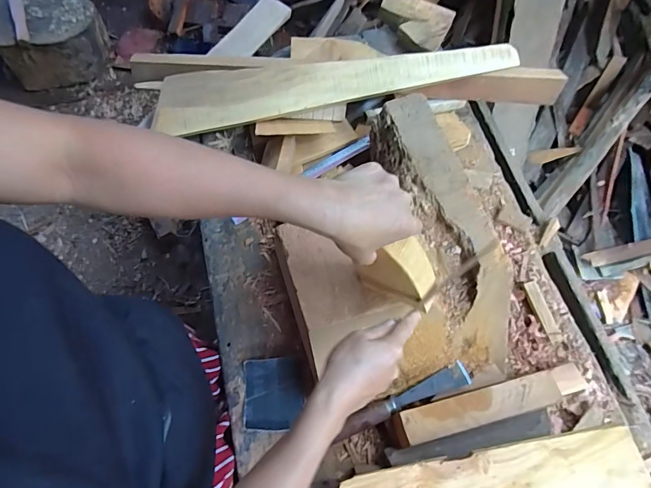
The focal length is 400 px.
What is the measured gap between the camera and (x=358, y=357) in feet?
1.33

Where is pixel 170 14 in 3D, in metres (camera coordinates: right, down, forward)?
(-0.662, -0.972, 1.647)

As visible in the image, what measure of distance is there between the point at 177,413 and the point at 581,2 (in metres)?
1.87

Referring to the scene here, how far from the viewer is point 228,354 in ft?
2.24

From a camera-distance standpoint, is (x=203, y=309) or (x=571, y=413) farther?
(x=203, y=309)

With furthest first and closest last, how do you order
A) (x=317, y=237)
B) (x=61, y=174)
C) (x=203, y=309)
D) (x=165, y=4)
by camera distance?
(x=165, y=4) → (x=203, y=309) → (x=317, y=237) → (x=61, y=174)

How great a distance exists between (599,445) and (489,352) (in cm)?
17.9

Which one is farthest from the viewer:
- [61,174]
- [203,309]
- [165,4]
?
[165,4]

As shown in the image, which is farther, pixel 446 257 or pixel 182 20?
pixel 182 20

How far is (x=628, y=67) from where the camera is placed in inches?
59.84

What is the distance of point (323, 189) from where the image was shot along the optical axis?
1.113ft

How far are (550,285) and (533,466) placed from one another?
1.178 ft

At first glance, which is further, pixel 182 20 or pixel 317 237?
pixel 182 20

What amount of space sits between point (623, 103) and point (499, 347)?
47.94 inches

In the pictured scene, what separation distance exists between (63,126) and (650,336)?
1657mm

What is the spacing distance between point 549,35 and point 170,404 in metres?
1.49

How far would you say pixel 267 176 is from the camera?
321 mm

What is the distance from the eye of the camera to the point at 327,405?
0.38 m

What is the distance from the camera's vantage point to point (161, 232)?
1.37m

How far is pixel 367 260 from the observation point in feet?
1.30

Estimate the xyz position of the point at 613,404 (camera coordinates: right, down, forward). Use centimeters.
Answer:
(48.0, 27.1, 72.1)

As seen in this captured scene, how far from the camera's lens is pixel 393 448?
63.8 centimetres

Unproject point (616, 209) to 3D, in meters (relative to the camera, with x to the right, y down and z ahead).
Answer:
(1.072, -0.127, 1.595)
